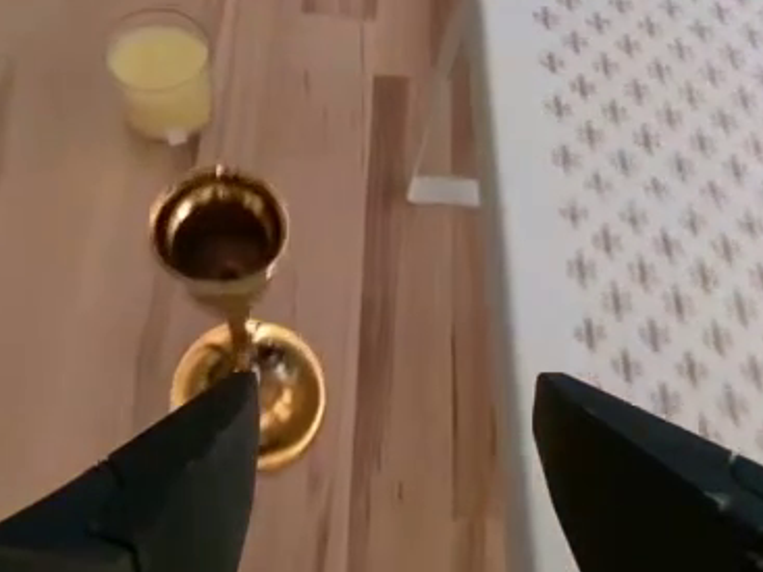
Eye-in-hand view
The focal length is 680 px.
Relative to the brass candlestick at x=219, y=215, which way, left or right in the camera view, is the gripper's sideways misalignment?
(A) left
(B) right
(B)
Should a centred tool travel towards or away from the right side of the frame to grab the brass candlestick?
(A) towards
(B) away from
(B)
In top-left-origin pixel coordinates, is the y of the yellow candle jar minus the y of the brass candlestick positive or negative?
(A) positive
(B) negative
(B)
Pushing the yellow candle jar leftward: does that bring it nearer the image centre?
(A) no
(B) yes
(A)
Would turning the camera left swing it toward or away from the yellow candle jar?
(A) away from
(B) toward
(B)
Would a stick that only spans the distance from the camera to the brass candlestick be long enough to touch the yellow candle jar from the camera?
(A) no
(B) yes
(A)
